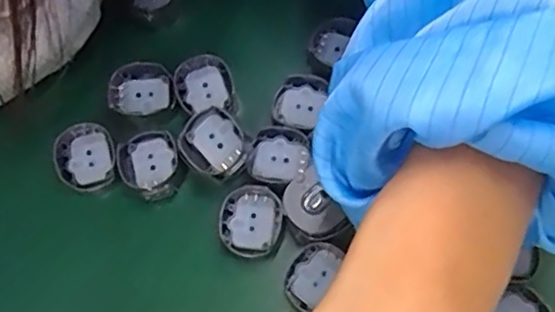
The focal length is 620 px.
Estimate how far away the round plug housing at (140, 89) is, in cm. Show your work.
Edges: (107, 91), (173, 92)
True size ≈ 2.9 cm
Apparent size = √((173 - 107)² + (92 - 91)²) = 66 px
Depth = focal length × true size / apparent size = 620 × 2.9 / 66 = 27.2 cm
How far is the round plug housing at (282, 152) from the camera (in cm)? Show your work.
Edges: (248, 157), (310, 157)
True size ≈ 2.6 cm
Apparent size = 310 - 248 = 62 px
Depth = focal length × true size / apparent size = 620 × 2.6 / 62 = 26.0 cm
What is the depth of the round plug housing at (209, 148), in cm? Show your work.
Edges: (193, 115), (233, 175)
True size ≈ 3.0 cm
Apparent size = √((233 - 193)² + (175 - 115)²) = 72 px
Depth = focal length × true size / apparent size = 620 × 3.0 / 72 = 25.8 cm
